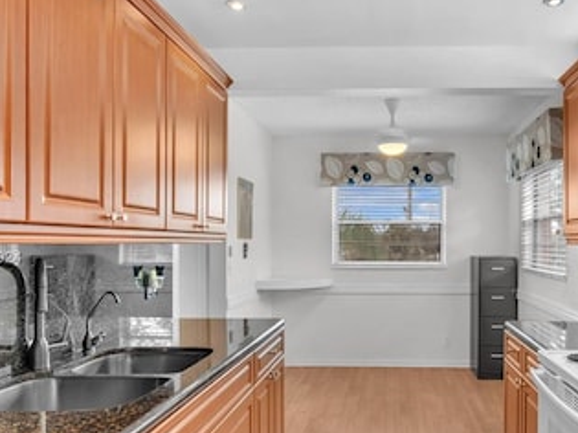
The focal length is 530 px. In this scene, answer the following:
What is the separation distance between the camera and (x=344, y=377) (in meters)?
5.34

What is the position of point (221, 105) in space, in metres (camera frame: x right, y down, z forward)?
(-0.35, -0.59, 3.07)

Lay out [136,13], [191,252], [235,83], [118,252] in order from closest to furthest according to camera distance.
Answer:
[136,13] < [118,252] < [235,83] < [191,252]

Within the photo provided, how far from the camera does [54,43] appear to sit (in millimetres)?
1577

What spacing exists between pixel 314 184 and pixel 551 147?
2.85m

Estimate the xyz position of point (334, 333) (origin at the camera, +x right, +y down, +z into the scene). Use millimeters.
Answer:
(530, 1311, 5891)

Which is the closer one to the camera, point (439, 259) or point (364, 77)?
point (364, 77)

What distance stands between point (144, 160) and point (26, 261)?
0.56 meters

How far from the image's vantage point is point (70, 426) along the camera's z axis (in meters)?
1.31

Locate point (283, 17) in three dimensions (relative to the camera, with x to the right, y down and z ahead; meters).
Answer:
(-0.01, -1.02, 2.90)

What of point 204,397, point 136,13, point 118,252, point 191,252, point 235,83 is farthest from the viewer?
point 191,252

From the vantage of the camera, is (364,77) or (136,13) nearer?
(136,13)

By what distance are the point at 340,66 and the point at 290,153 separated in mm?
2833

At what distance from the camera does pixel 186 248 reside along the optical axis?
381 cm

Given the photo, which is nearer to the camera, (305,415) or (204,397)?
(204,397)

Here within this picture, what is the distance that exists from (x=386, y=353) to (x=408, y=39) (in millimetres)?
3719

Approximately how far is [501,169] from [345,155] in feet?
5.68

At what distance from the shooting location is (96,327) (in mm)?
2560

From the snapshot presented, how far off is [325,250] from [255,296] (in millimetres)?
1083

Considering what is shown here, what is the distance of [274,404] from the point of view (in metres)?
2.72

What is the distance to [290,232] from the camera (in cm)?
609

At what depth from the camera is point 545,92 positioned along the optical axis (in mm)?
3117

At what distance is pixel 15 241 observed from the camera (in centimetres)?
142
